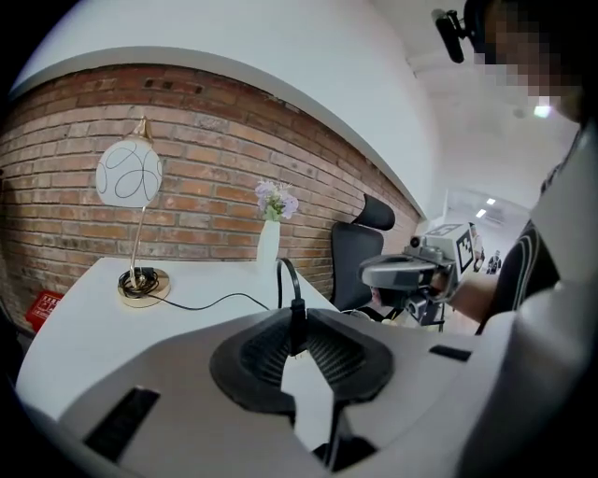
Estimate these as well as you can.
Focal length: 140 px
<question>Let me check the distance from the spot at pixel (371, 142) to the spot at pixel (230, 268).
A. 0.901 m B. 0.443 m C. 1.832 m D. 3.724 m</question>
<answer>A.</answer>
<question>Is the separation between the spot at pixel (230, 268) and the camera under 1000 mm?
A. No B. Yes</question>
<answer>B.</answer>
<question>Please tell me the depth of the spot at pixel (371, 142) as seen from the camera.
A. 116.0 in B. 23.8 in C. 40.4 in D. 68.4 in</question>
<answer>B.</answer>
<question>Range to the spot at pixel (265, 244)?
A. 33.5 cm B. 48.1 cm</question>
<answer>B.</answer>
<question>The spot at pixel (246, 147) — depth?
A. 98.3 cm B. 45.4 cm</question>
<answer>B.</answer>
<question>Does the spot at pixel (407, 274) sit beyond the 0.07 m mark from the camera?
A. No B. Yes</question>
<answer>B.</answer>
